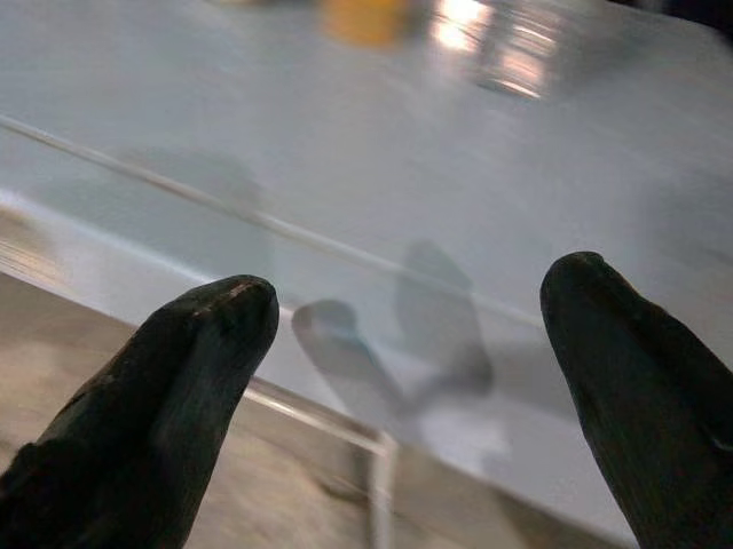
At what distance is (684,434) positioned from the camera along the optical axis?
0.060 meters

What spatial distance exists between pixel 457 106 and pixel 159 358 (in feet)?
0.811

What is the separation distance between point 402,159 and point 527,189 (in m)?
0.059

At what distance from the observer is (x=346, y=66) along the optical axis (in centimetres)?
29.0

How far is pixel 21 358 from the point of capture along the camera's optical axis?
87.1 centimetres

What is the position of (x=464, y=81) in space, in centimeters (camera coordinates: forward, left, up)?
(30.4, -6.5, 12.3)

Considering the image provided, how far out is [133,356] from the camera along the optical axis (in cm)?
6.6

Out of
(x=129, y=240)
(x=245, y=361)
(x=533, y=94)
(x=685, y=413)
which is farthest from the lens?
(x=533, y=94)

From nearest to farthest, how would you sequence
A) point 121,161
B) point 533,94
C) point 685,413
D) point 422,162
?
point 685,413 < point 121,161 < point 422,162 < point 533,94

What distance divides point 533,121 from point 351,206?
155 mm

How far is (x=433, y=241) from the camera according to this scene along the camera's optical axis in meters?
0.172

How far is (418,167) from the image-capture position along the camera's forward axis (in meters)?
0.210

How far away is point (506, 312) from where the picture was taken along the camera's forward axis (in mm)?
153

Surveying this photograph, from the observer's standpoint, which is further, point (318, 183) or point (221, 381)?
point (318, 183)

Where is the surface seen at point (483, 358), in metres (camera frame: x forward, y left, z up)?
(0.140, -0.036, -0.028)

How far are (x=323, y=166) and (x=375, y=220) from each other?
3.9cm

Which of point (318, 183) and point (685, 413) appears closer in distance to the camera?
point (685, 413)

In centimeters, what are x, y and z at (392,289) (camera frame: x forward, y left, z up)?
(15.3, -0.9, -0.7)

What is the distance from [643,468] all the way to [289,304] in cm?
10.0

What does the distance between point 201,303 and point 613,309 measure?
2.77 inches

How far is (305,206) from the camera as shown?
0.175m

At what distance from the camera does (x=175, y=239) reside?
15.3cm
